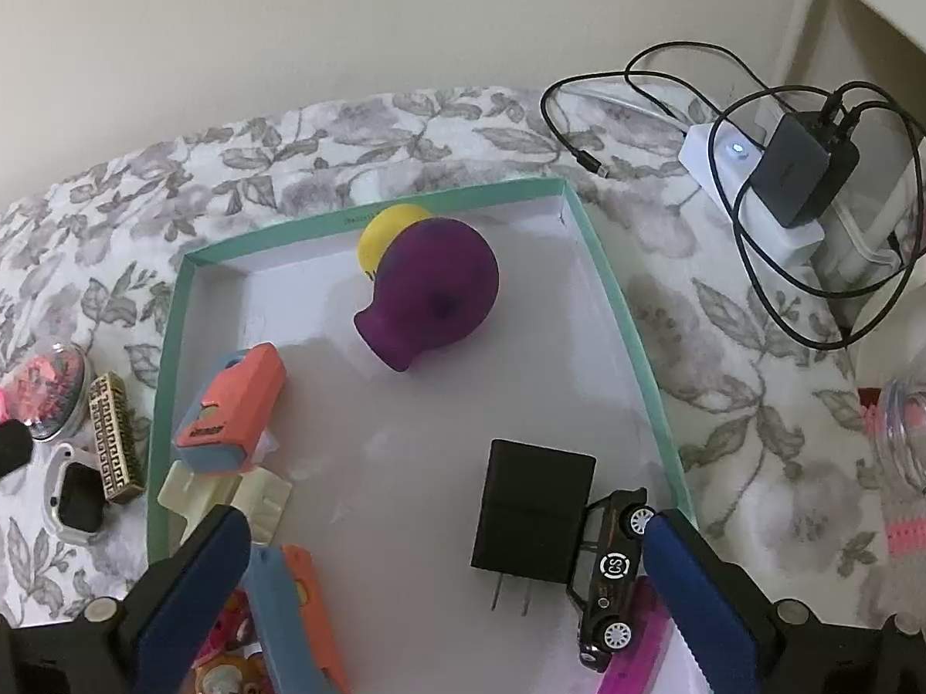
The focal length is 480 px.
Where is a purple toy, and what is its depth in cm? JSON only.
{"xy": [435, 281], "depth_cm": 19.4}
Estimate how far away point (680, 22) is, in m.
0.299
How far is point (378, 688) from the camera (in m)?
0.166
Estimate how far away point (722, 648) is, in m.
0.065
